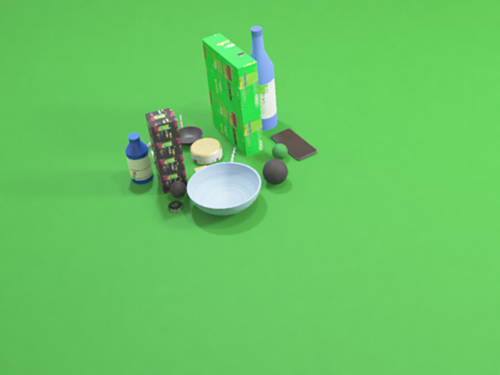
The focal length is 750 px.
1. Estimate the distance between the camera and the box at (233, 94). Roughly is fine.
2.0 meters
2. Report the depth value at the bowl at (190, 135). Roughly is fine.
2.1 meters
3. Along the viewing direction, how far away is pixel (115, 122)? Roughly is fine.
2.2 meters
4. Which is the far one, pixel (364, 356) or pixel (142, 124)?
pixel (142, 124)
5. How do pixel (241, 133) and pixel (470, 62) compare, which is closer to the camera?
pixel (241, 133)
